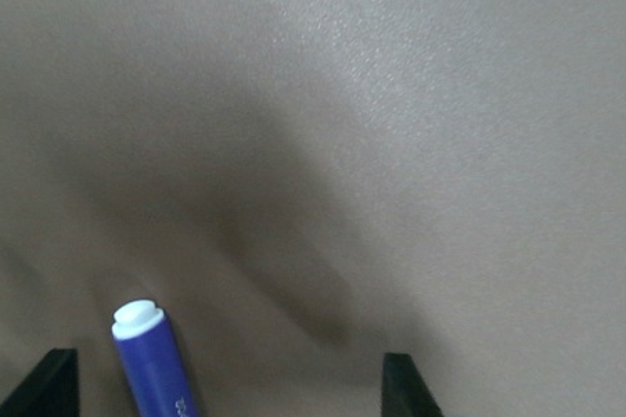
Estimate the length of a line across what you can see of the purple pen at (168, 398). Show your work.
True size ~ 1.5 cm
Edge pixels: (138, 408), (190, 391)
Apparent size = sqrt((190 - 138)**2 + (408 - 391)**2) = 55 px
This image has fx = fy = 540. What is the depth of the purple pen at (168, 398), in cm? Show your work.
Distance = focal length * true size / apparent size = 540 * 1.5 / 55 = 14.7 cm
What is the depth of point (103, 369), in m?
0.163
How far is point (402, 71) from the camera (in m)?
0.148
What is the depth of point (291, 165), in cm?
15.2
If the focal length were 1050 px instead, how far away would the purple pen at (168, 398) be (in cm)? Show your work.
Distance = focal length * true size / apparent size = 1050 * 1.5 / 55 = 28.6 cm
